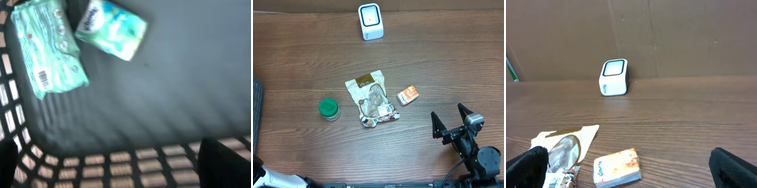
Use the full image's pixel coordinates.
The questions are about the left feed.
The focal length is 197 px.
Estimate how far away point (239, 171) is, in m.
0.065
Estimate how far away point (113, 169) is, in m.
0.249
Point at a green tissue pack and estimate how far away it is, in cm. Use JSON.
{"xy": [111, 26], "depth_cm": 23.2}
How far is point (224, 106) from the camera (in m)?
0.268
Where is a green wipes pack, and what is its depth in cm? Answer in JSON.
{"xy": [49, 42], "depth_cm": 24.5}
